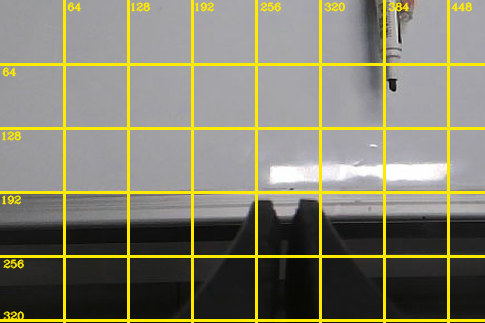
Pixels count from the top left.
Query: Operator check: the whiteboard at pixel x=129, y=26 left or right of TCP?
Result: left
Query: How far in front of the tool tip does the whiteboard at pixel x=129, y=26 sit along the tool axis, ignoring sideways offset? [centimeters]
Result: 25.5 cm
